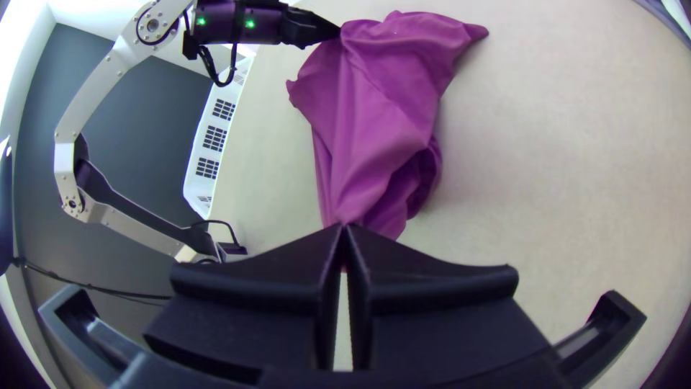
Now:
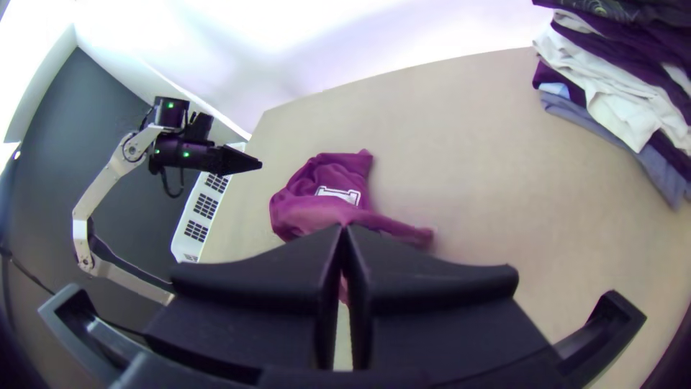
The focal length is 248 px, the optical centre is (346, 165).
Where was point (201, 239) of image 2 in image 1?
[213, 176]
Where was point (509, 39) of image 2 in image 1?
out of view
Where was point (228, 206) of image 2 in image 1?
[240, 125]
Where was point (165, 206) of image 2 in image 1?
[173, 151]
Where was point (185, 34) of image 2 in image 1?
out of view
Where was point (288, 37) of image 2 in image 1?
out of view
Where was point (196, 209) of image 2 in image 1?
[205, 144]
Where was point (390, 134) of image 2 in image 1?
[448, 0]
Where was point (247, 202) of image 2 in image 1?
[263, 114]
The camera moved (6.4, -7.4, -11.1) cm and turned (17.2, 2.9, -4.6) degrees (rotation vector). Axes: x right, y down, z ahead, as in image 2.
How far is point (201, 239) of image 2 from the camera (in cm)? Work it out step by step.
Same point in image 1: (213, 176)
Lens distortion: too large to triangulate
Depth by eye ~ 102.4 cm
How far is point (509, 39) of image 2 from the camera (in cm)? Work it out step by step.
Same point in image 1: out of view, so can't triangulate
Depth by eye ~ 37.6 cm
